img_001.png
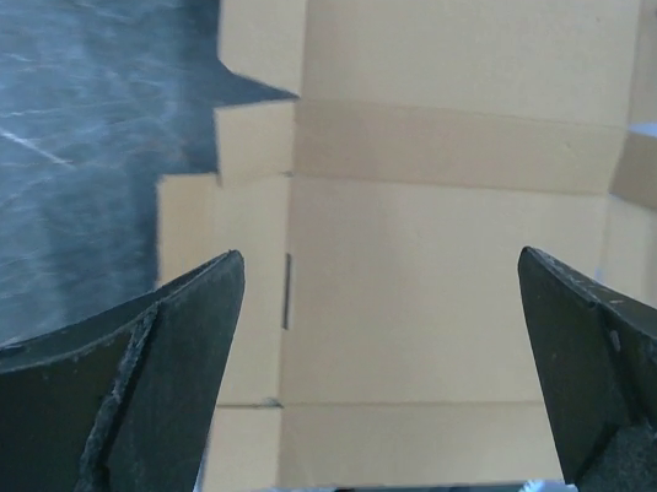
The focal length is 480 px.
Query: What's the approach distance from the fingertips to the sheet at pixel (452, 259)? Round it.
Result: The sheet at pixel (452, 259) is 12cm ahead.
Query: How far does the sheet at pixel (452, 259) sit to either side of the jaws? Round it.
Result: Around 5cm right.
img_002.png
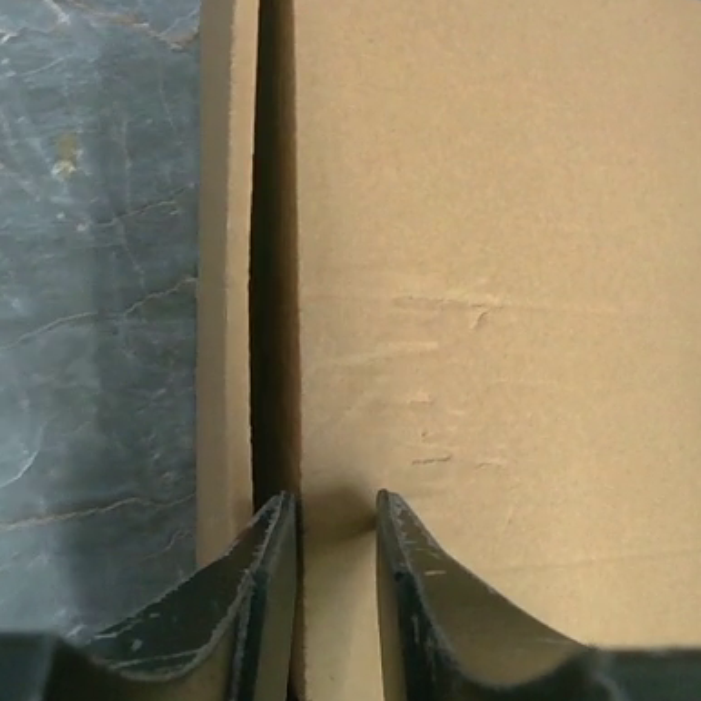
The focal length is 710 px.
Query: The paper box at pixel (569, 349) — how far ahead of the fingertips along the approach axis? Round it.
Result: Looks like 4cm.
